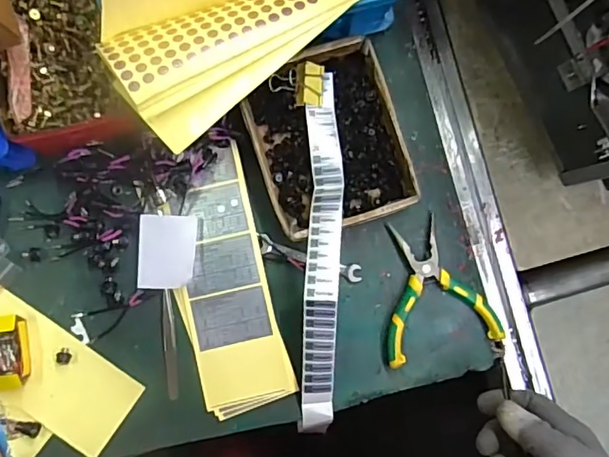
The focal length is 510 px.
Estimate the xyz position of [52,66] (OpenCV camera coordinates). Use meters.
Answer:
(-0.244, -0.157, 0.499)

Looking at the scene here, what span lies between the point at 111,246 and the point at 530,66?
1.581 feet

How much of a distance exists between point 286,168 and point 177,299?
0.172m

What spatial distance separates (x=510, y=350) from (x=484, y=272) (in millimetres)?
91

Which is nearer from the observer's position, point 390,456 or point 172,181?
point 172,181

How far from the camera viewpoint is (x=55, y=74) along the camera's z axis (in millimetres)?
498

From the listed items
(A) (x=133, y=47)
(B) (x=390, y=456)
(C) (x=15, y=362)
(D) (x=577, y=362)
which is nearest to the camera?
(A) (x=133, y=47)

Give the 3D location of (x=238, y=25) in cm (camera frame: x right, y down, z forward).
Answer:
(-5.5, -17.2, 43.5)

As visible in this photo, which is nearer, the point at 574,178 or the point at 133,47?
the point at 133,47

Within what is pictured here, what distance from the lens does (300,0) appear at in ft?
1.467

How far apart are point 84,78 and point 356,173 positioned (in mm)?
281

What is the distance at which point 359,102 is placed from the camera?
1.736 feet

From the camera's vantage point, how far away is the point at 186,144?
44.8cm

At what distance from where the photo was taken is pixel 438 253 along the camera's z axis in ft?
1.743

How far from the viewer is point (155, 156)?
50.4 centimetres

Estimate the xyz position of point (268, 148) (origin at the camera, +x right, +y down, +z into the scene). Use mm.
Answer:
(-37, -83, 530)

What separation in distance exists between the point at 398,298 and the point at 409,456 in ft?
2.399

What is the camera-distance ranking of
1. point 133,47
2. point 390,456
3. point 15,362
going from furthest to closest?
point 390,456, point 15,362, point 133,47

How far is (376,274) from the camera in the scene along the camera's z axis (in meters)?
0.538

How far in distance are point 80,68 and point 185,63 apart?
14.2 centimetres

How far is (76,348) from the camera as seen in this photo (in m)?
0.513

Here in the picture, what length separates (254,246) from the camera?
0.524 m

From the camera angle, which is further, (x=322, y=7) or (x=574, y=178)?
(x=574, y=178)
